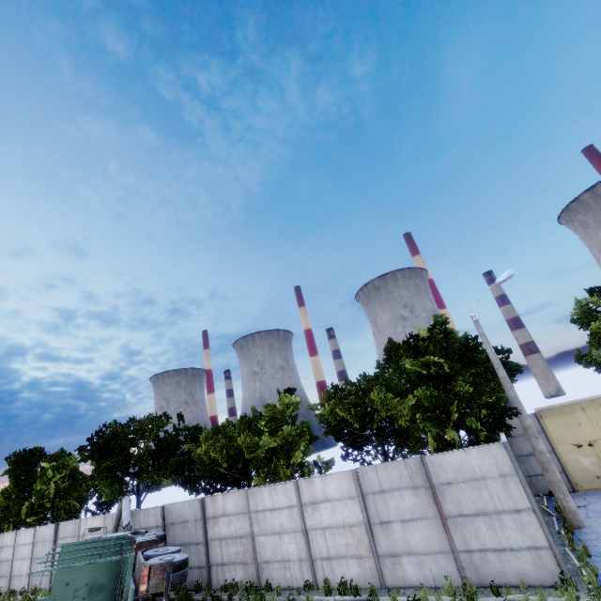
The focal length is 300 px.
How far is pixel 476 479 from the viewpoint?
9.97 meters

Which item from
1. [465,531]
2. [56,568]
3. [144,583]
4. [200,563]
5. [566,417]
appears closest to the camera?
[56,568]

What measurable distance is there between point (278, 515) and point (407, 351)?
10869mm

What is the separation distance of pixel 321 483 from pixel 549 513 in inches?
393

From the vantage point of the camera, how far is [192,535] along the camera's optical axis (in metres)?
14.9

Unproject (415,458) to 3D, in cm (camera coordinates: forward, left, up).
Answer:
(1123, -430, -591)

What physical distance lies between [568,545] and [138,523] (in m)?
19.7

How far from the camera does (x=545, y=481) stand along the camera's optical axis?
603 inches

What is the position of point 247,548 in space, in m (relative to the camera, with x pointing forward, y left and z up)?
(13.40, 2.37, -11.07)

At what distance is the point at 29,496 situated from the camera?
97.4ft

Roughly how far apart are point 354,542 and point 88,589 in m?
10.6

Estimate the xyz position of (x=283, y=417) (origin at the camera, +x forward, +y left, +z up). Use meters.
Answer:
(16.06, 0.93, -6.25)

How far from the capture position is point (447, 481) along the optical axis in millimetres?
10352

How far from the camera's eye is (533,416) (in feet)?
53.0

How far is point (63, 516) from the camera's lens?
25.0 meters

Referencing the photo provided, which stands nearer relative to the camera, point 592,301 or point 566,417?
point 566,417

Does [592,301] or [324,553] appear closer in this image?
[324,553]

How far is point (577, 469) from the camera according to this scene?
1485 centimetres

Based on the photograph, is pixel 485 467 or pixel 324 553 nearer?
pixel 485 467

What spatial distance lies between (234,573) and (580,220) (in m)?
104

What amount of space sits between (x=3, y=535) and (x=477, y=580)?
34296 mm

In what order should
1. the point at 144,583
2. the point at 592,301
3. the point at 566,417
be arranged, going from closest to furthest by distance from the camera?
the point at 144,583 < the point at 566,417 < the point at 592,301

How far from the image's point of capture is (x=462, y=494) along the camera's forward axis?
10.1 metres
